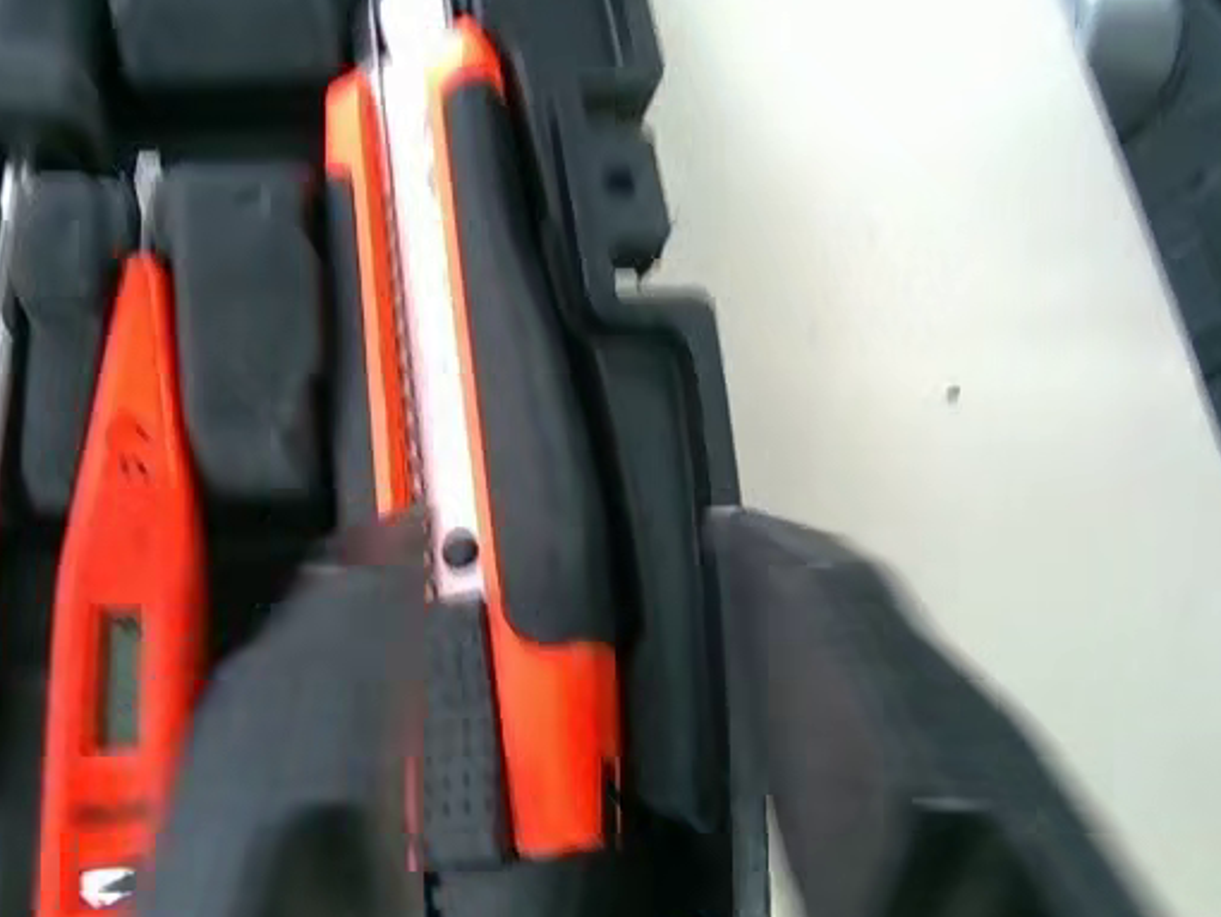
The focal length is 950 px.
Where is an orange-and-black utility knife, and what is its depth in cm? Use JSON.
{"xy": [477, 422], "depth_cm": 12.2}
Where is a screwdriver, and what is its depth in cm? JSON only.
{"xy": [125, 673], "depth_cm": 11.7}
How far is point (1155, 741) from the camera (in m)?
0.14
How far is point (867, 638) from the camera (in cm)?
8.2
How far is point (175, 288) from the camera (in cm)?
13.3
